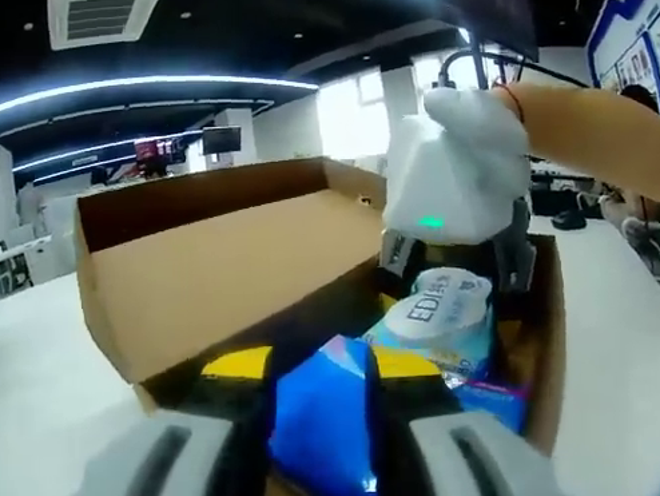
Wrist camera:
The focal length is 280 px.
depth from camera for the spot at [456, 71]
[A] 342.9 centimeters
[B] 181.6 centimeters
[A] 342.9 centimeters
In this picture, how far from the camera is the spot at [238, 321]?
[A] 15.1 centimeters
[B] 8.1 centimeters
[A] 15.1 centimeters
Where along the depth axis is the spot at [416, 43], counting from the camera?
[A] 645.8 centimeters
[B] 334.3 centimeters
[B] 334.3 centimeters
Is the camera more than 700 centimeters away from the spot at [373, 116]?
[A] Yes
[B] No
[B] No
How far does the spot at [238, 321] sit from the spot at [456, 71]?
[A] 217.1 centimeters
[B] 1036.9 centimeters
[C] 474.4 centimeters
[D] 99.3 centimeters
[C] 474.4 centimeters
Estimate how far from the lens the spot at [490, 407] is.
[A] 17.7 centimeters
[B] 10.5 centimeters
[B] 10.5 centimeters
